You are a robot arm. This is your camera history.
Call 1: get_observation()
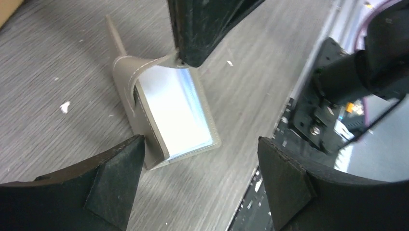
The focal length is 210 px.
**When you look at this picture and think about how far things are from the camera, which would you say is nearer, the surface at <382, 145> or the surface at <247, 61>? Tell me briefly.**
The surface at <247, 61> is in front.

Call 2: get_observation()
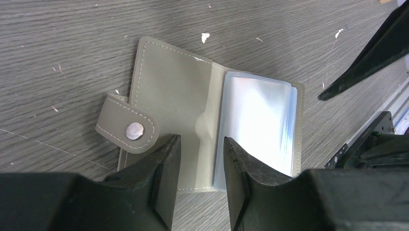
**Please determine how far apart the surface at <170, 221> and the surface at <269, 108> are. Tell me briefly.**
About 0.120 meters apart.

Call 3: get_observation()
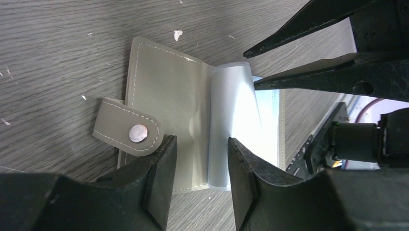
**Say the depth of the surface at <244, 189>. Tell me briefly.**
Maybe 0.086 meters.

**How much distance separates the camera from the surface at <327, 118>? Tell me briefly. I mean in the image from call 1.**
Maybe 0.291 meters.

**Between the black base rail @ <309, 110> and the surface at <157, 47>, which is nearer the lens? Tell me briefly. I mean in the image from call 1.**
The surface at <157, 47>, by the look of it.

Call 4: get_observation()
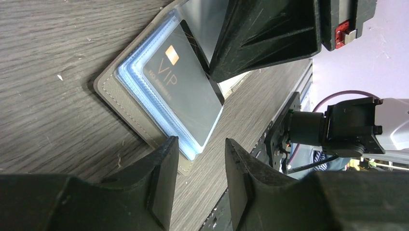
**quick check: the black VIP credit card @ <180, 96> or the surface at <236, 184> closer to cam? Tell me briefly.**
The surface at <236, 184> is closer.

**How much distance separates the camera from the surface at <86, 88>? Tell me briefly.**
It's roughly 0.108 meters from the lens.

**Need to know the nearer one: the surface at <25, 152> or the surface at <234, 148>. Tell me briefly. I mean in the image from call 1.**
That would be the surface at <25, 152>.

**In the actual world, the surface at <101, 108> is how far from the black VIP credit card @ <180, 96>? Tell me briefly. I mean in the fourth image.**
My estimate is 0.054 meters.

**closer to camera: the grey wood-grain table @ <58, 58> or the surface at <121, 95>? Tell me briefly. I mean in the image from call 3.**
The grey wood-grain table @ <58, 58>, by the look of it.

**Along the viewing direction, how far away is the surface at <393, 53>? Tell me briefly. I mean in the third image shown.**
Its depth is about 0.106 meters.

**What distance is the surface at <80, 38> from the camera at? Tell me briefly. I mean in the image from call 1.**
It's about 0.199 meters away.

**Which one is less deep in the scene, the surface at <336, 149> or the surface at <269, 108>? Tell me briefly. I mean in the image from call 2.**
The surface at <269, 108>.

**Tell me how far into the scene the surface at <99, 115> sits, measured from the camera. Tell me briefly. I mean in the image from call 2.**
0.126 meters or so.

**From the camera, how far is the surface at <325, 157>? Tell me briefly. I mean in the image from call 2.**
Close to 0.268 meters.

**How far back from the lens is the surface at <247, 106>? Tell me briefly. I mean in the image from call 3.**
Approximately 0.156 meters.

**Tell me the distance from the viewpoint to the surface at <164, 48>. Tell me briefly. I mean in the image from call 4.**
Roughly 0.133 meters.

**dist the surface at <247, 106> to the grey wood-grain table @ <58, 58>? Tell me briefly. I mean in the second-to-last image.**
Straight line: 0.121 meters.

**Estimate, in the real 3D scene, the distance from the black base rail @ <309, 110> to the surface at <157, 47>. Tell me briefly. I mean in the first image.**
It's about 0.215 meters.

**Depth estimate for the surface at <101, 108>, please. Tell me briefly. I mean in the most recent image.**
It's 0.115 meters away.

